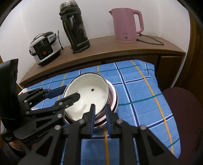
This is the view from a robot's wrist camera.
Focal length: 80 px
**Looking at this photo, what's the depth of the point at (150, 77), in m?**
That's 0.277 m.

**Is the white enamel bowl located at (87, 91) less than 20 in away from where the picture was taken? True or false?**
true

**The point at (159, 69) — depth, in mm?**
The depth is 389 mm.

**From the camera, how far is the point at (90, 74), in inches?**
About 6.9 in from the camera.

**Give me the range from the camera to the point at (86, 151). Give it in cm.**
It's roughly 13.4 cm from the lens.

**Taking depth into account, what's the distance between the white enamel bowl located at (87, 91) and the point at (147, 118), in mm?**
170 mm

